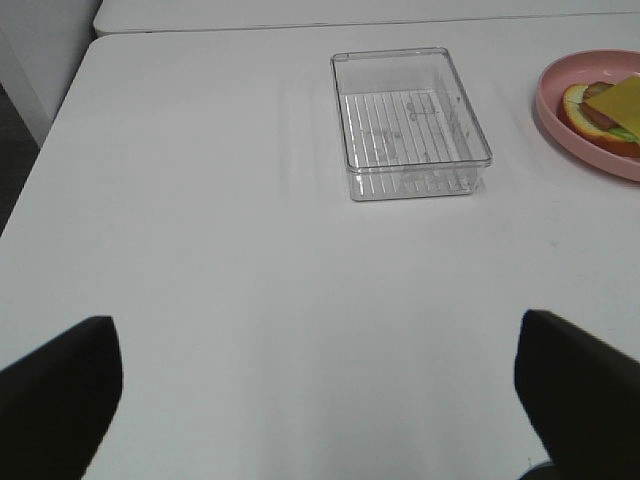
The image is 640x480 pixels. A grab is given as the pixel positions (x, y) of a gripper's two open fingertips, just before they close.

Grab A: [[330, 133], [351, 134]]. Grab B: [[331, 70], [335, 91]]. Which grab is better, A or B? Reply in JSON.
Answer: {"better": "A", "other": "finger_hits_object"}

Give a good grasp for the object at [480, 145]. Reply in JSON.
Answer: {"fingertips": [[434, 128], [482, 117]]}

